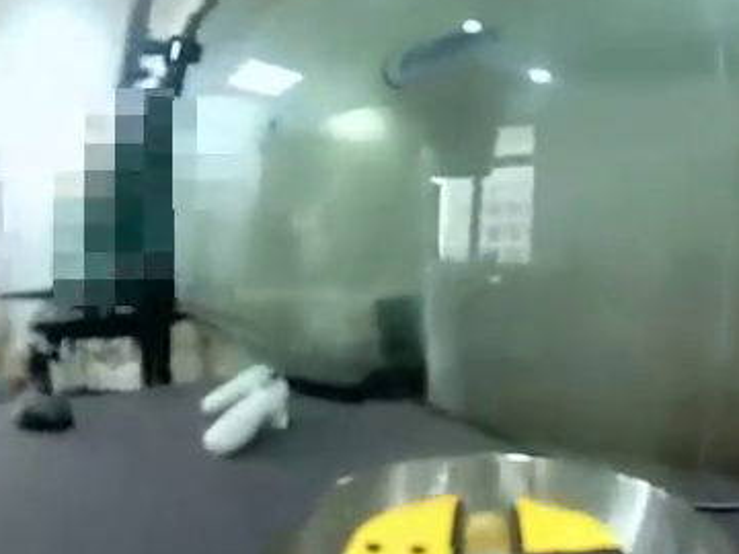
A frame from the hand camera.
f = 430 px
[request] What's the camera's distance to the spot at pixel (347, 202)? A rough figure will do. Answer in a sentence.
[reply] In this image, the depth of the spot at pixel (347, 202) is roughly 79 cm.
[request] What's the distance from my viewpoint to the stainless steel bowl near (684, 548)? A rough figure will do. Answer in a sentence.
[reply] Along the camera's viewing axis, the stainless steel bowl near (684, 548) is 12 cm out.
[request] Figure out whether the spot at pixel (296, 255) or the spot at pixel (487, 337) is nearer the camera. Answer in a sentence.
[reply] Measured from the camera, the closer of the spot at pixel (487, 337) and the spot at pixel (296, 255) is the spot at pixel (487, 337).
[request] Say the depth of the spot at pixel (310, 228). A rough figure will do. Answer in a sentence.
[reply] From the lens, the spot at pixel (310, 228) is about 90 cm away.
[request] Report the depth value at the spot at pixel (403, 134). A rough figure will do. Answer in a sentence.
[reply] The distance between the lens and the spot at pixel (403, 134) is 67 cm.
